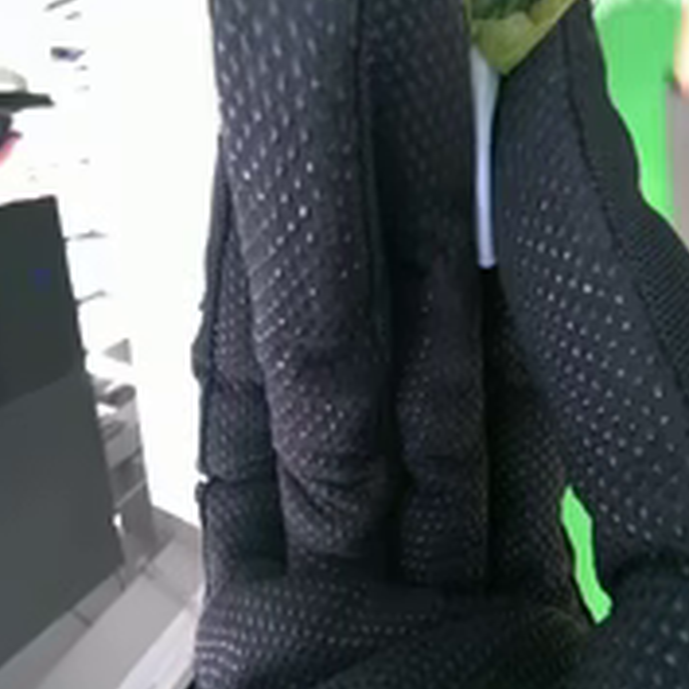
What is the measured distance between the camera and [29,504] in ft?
2.198

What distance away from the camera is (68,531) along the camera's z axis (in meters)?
0.712

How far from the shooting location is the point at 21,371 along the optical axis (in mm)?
662

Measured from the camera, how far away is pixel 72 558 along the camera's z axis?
71.5 cm

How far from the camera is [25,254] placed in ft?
2.171

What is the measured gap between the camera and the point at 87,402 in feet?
2.395

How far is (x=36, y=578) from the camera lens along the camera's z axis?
0.679 m

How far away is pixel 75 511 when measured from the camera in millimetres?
720
